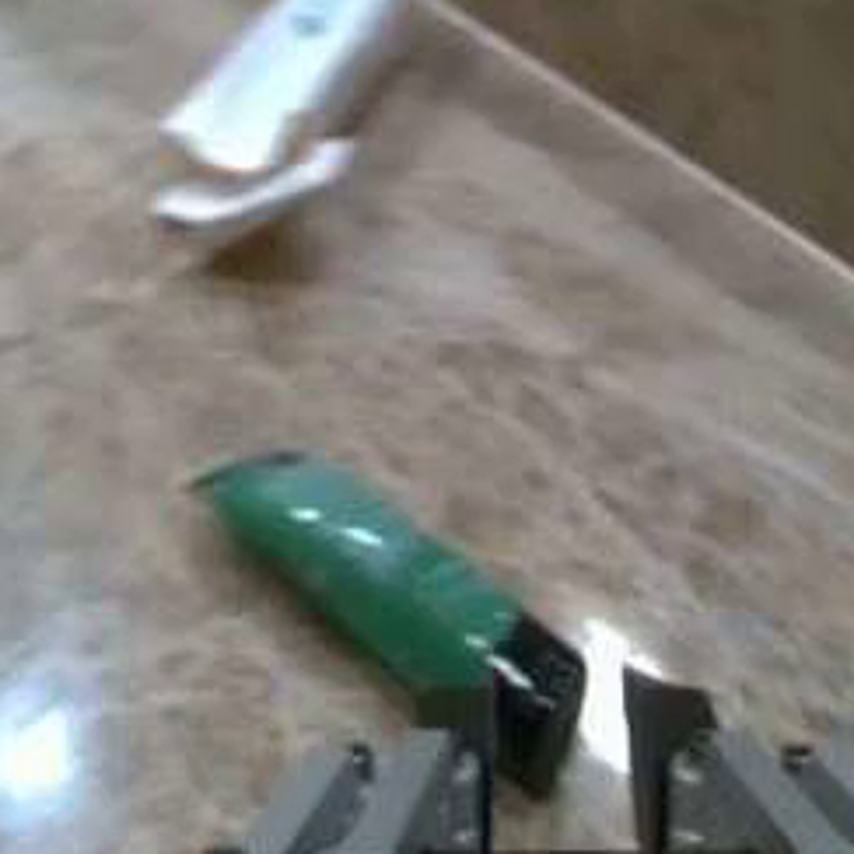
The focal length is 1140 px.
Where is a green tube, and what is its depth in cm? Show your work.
Pixel: (442, 628)
Endpoints: (239, 463), (570, 733)
Size in pixels = √((570 − 239)² + (733 − 463)²) = 427 px
Physical size ≈ 9.4 cm
Distance = focal length × physical size ÷ size in pixels = 1140 × 9.4 ÷ 427 = 25.1 cm
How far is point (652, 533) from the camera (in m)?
0.31
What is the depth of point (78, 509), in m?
0.28
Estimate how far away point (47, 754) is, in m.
0.24
